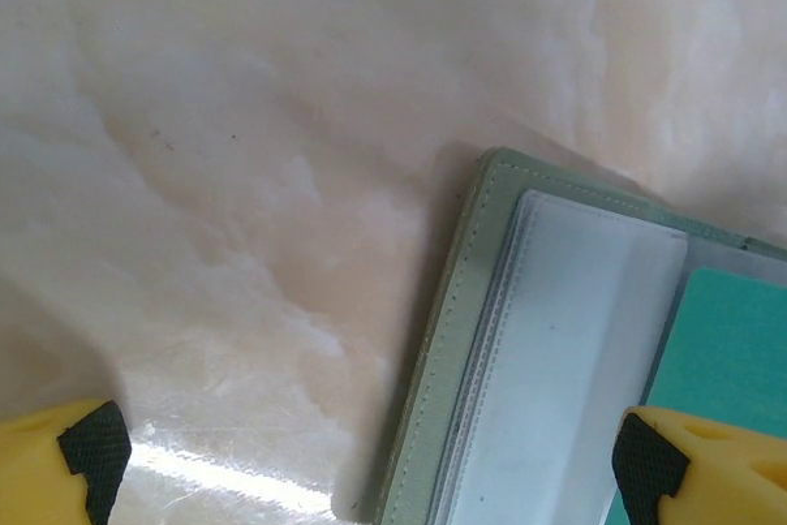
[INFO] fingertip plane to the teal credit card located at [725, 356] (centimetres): 4.9
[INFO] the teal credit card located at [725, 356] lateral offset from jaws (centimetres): 10.3 right
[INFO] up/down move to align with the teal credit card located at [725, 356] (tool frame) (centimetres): 2.2 down
